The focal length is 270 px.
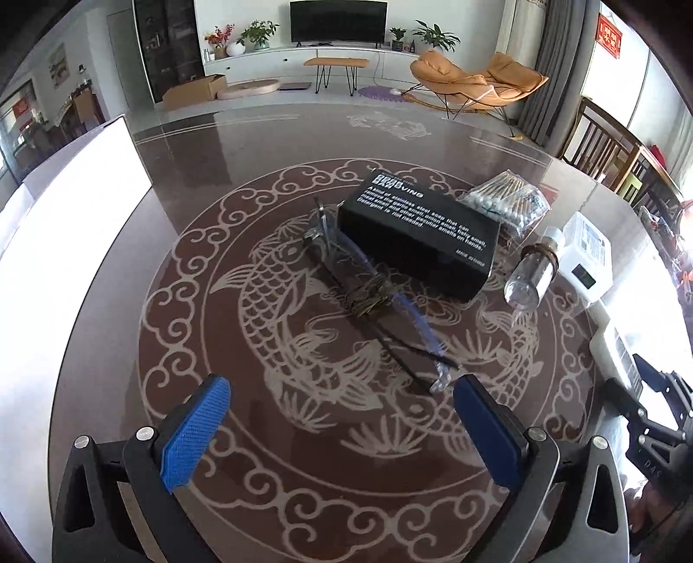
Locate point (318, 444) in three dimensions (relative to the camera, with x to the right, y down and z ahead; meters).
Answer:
(-0.010, 0.073, 0.123)

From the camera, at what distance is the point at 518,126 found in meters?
1.711

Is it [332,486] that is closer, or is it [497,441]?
[497,441]

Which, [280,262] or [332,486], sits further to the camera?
[280,262]

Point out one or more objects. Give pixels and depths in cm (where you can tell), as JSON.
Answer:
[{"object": "counter", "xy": [129, 303], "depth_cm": 16.1}, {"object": "black box", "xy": [420, 237], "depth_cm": 14.7}, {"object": "glasses", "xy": [377, 298]}]

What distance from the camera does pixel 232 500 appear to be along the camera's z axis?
10.5 cm

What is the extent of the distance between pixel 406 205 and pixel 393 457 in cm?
14.8

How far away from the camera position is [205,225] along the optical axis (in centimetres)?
19.9

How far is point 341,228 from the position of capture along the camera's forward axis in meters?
0.172

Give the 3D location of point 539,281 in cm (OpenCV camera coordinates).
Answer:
(13.4, -1.3, 14.2)

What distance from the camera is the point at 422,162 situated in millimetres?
252

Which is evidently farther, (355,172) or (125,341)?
(355,172)

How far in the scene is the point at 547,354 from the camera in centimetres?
14.7

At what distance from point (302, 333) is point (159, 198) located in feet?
0.741

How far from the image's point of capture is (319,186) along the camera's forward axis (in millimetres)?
222

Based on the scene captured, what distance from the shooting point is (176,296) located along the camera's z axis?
0.541 feet

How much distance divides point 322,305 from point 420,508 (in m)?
0.132

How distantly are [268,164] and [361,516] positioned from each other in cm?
29.8
